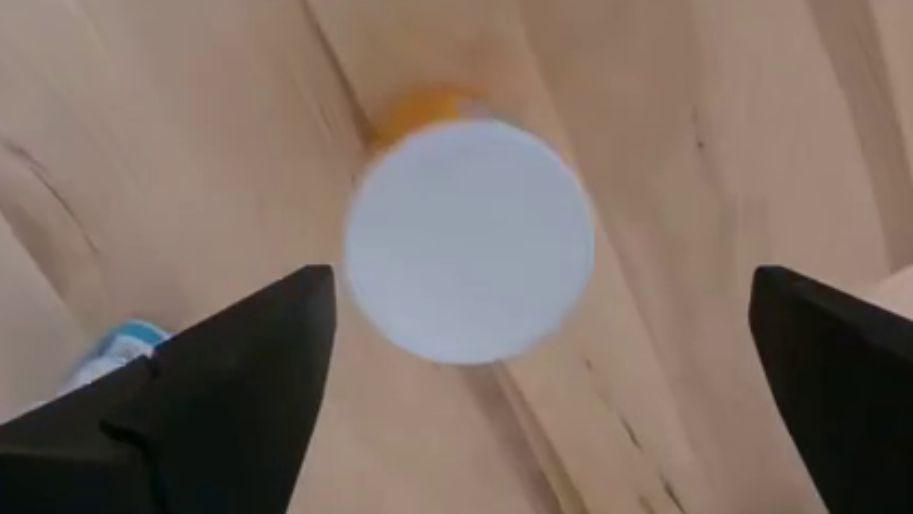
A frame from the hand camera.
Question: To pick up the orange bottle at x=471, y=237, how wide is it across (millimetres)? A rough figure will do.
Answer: The breadth of the orange bottle at x=471, y=237 is about 47 mm.

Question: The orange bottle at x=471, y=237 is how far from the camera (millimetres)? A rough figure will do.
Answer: The z-distance from the camera to the orange bottle at x=471, y=237 is 128 mm.

